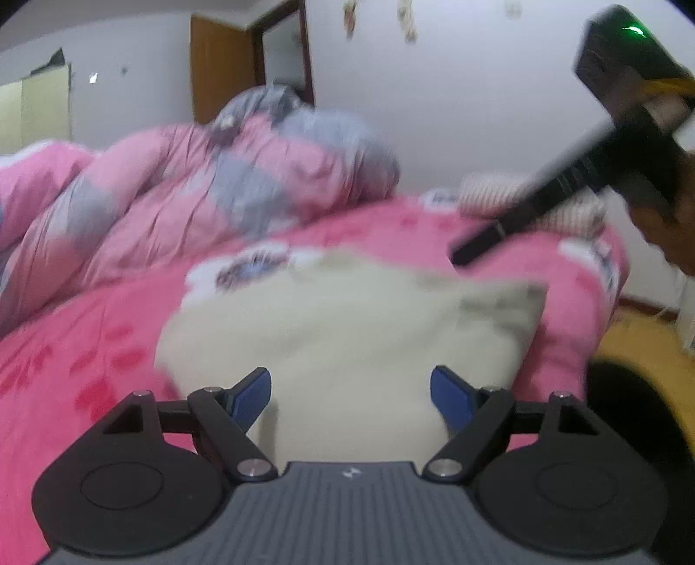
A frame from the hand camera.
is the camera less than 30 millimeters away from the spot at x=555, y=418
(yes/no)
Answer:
No
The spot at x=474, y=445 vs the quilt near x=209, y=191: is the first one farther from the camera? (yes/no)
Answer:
No
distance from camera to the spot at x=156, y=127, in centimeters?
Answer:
193.9 centimeters
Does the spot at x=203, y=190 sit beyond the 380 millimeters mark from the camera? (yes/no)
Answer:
Yes
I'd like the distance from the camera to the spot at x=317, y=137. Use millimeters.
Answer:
779 millimeters
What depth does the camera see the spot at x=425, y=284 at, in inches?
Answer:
10.8 inches
